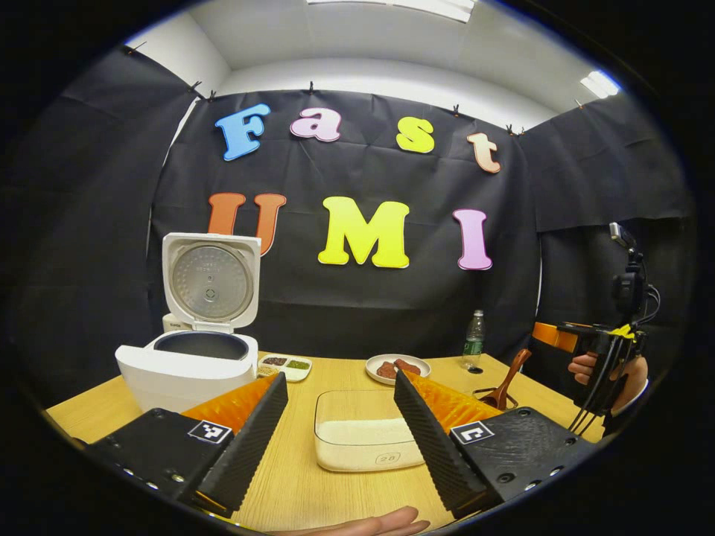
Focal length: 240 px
how far is the small divided dish near (283,365) from the white rice cooker near (185,372) in real life
In m, please. No need to be exact. -> about 0.43 meters
Point (462,316) is how far from the camera (m)? No need to be exact. -> about 0.86 meters
For this image, determine the depth of point (248,392). In m, please. No need to be exact. -> about 0.10 meters
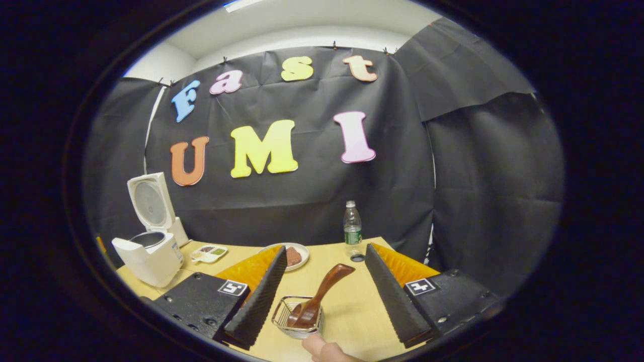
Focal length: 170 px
how far is point (356,145) from point (241,252) in real life
In m, please. No need to be exact. -> about 0.79 meters
Point (241,252) is how far from the camera (m)? No need to be exact. -> about 0.58 meters
For this image, determine the depth of point (346,290). In m, please. No need to be exact. -> about 0.34 meters
